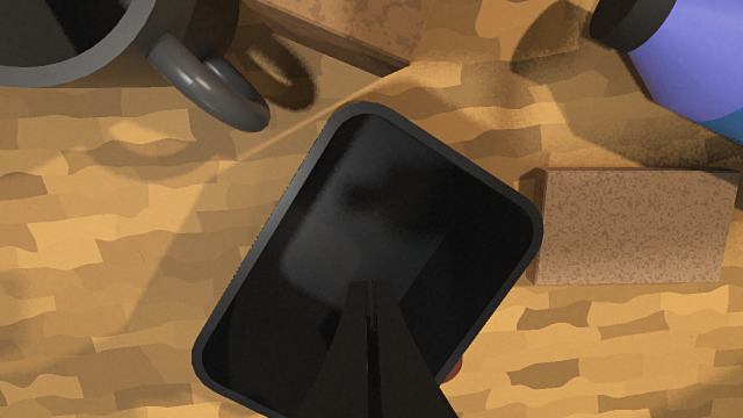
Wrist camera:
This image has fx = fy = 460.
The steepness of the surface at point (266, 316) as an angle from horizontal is 90 degrees.
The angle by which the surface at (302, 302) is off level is 0 degrees.
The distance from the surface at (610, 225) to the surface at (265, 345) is 16.1 centimeters.
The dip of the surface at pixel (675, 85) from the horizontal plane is 71 degrees.
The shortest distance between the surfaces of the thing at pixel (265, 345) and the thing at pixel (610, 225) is 2.7 centimeters.
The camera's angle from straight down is 14 degrees.
